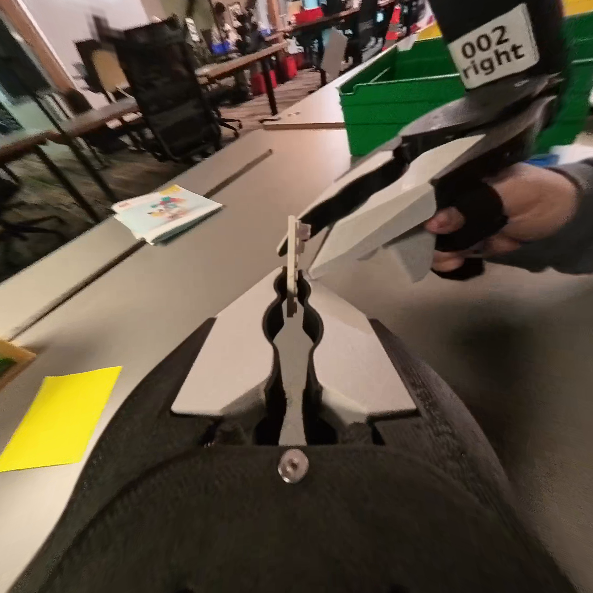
Question: How much distance lies between the flat grey studded plate seen at (292, 247) and the yellow sheet seen at (60, 414), point to point, in cm?
Answer: 25.7 centimetres

Question: The grey table seen at (192, 288) is how far from the camera, in cm?
Answer: 29.2 centimetres

Question: Say which is more distant from the camera: pixel (109, 357) or the green bin seen at (385, 105).
Answer: the green bin seen at (385, 105)

Question: does pixel (389, 319) sit closer to the lens than pixel (210, 419) does
True or false?
Answer: false

Question: Is the booklet seen at (167, 212) more remote from the camera than the yellow sheet seen at (60, 414)? True or false?
Answer: true

Question: How far away does the flat grey studded plate seen at (292, 247) sit from the point where this was shot, in cm?
Answer: 11.8 centimetres

Question: Depth reading at pixel (251, 206), in cm?
Answer: 39.7 centimetres

